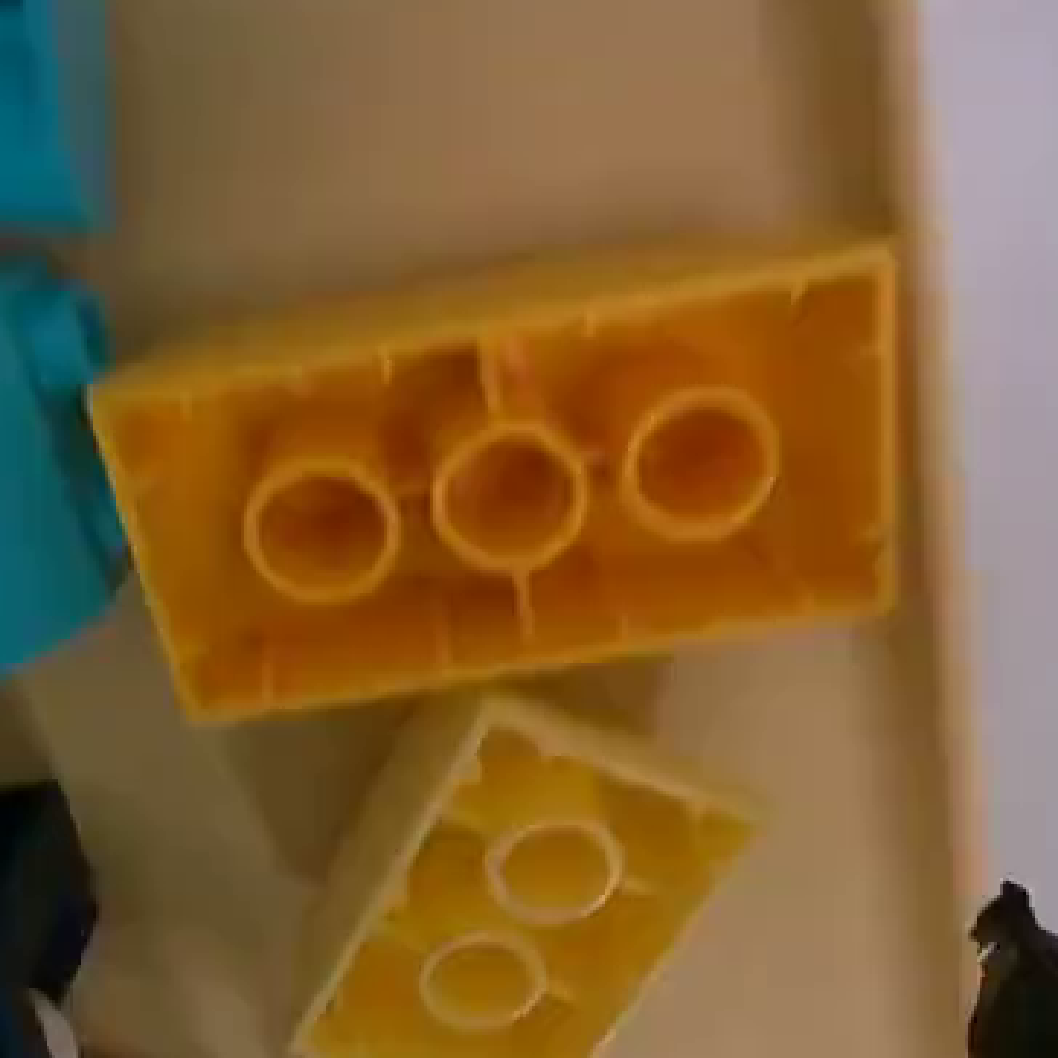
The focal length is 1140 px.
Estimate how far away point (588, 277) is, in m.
0.103
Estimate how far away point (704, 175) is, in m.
0.110
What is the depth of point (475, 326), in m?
0.095
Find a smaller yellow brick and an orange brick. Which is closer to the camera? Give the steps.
Smaller yellow brick: pixel (556, 928), depth ≈ 12.4 cm
Orange brick: pixel (786, 428), depth ≈ 10.0 cm
Compare the depths: 10.0 < 12.4
Answer: orange brick
